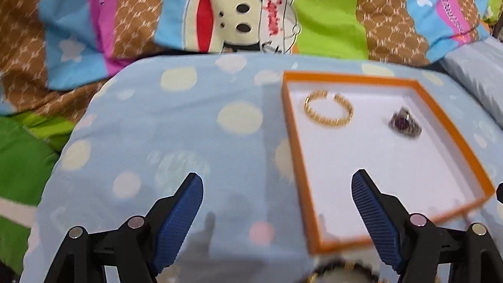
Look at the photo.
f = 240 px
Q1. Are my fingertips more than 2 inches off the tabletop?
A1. yes

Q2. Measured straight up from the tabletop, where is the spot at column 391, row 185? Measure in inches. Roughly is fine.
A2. 0

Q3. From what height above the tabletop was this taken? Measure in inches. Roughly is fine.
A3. 7

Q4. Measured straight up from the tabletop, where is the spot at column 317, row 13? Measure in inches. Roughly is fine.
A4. 2

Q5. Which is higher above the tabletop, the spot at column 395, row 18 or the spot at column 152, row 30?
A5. spot at column 395, row 18

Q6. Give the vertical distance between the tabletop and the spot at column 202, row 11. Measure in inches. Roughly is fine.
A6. 2

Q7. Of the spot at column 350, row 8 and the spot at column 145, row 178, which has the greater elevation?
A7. spot at column 350, row 8

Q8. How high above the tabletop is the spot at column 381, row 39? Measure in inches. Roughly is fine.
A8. 1

